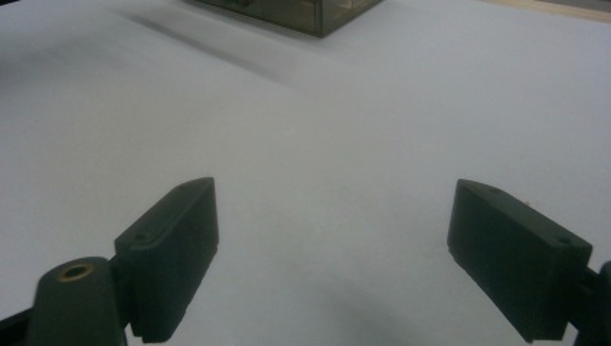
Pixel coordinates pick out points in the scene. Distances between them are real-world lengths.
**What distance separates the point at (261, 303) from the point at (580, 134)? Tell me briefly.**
About 9.1in apart.

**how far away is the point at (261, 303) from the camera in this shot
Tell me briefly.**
About 5.7in from the camera.

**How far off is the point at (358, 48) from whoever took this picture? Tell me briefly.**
11.4in.

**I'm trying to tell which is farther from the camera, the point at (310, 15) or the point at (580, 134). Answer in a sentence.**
The point at (310, 15) is further.

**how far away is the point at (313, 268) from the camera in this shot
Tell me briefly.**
Approximately 6.1in.

